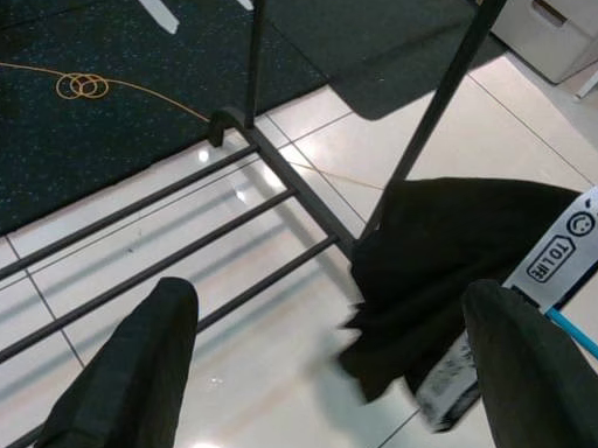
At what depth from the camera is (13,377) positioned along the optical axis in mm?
673

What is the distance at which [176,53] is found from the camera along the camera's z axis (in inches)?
40.97

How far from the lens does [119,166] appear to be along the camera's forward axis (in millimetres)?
876

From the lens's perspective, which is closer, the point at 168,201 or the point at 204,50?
the point at 168,201

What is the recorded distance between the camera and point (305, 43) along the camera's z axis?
3.756 ft

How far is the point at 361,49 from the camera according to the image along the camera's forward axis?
118.3 centimetres

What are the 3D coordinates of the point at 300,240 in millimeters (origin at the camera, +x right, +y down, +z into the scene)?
(4, 32, 886)

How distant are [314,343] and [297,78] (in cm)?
61.0

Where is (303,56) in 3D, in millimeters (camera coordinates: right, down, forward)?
(10, -393, 1119)

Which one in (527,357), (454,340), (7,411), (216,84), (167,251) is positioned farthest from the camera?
(216,84)

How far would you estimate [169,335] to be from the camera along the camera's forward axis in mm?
83

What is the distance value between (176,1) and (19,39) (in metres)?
0.352

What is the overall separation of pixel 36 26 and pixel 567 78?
4.364 ft

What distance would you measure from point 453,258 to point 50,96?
33.95 inches

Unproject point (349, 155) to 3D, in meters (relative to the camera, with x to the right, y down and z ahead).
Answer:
(0.109, -0.146, 1.017)

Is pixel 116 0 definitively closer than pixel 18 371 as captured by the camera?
No

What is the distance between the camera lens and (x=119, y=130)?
0.914m

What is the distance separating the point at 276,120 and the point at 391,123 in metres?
0.271

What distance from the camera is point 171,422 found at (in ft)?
0.272

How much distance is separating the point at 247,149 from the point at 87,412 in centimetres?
75.8

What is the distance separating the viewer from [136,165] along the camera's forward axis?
2.907 ft

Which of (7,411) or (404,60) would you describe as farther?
(404,60)

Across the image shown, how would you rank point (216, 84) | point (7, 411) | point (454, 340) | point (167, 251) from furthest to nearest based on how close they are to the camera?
point (216, 84) → point (167, 251) → point (7, 411) → point (454, 340)
